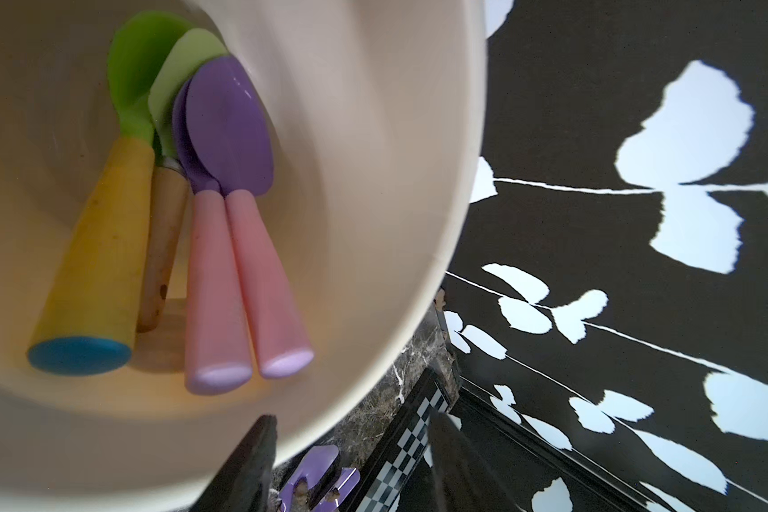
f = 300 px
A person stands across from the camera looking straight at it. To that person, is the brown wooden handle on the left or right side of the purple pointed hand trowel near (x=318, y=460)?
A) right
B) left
A) right
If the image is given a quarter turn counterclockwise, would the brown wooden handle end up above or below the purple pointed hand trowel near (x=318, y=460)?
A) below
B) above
A) below
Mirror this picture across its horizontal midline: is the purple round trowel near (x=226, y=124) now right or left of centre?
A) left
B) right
A) left
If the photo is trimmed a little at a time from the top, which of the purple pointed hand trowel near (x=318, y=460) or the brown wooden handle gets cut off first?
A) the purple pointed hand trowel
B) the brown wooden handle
B) the brown wooden handle
